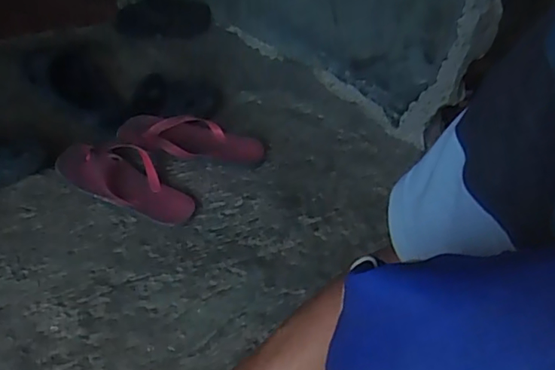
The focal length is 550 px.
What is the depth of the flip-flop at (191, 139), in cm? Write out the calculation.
Edge pixels: (117, 132), (264, 146)
True span ≈ 25.1 cm
Span in pixels = √((264 - 117)² + (146 - 132)²) = 148 px
Distance = focal length · true span / span in pixels = 550 · 25.1 / 148 = 93.3 cm
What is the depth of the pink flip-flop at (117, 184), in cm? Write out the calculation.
Edge pixels: (60, 154), (195, 207)
True span ≈ 22.0 cm
Span in pixels = √((195 - 60)² + (207 - 154)²) = 145 px
Distance = focal length · true span / span in pixels = 550 · 22.0 / 145 = 83.4 cm
